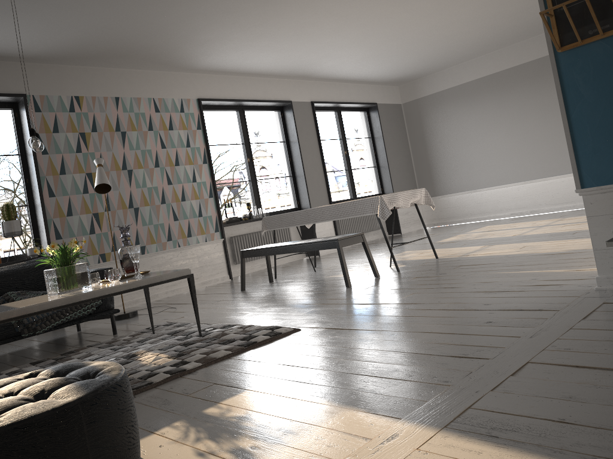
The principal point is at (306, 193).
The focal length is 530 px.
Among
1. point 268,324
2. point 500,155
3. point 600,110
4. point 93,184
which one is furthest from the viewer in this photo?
point 500,155

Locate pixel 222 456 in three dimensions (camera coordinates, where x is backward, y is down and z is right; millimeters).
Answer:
(-1754, 874, -278)

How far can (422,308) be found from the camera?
342 centimetres

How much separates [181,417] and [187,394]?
0.32 m

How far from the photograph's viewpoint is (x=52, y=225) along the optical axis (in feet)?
19.5

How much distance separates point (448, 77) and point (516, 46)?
138 centimetres

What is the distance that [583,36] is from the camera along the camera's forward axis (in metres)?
3.00

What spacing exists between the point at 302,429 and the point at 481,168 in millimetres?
8822

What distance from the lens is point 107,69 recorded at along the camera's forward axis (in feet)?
21.9

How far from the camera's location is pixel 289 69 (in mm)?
8288

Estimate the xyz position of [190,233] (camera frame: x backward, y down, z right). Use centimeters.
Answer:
(-714, 55, -157)

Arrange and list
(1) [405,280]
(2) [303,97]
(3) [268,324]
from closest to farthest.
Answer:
(3) [268,324], (1) [405,280], (2) [303,97]

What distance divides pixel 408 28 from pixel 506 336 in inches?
223

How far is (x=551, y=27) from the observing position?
10.3 ft

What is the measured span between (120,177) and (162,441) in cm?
507

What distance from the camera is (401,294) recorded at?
4.04 meters

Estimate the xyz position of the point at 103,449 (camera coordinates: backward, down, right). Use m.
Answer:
(-1.55, 0.75, -0.59)

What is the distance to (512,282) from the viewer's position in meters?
3.73

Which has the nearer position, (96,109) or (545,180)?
(96,109)

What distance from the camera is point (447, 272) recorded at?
4712mm

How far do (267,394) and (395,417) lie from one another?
0.68 meters

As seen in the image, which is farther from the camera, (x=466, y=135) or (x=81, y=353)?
(x=466, y=135)

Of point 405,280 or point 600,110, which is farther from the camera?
point 405,280
